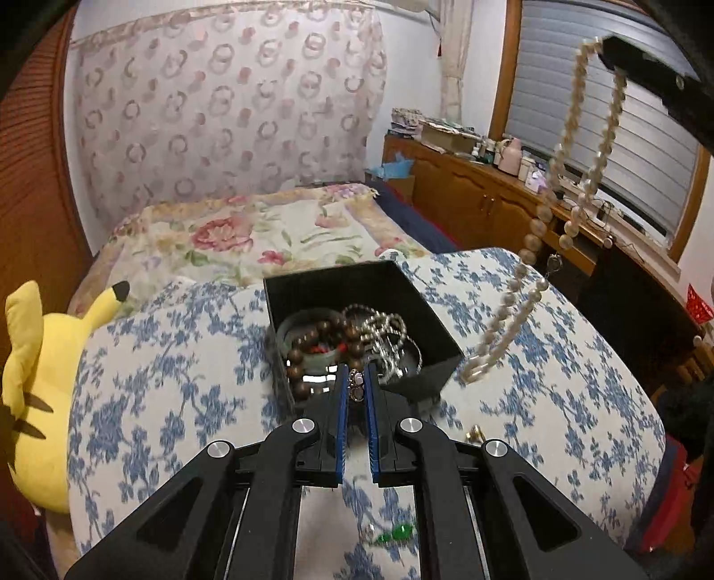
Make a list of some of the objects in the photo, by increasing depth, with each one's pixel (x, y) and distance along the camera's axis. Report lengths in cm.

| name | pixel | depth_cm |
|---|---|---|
| brown bead bracelet | [341, 333] | 23.5 |
| black box | [382, 286] | 28.2 |
| floral bedspread | [242, 241] | 91.0 |
| blue plastic bag | [400, 168] | 176.9 |

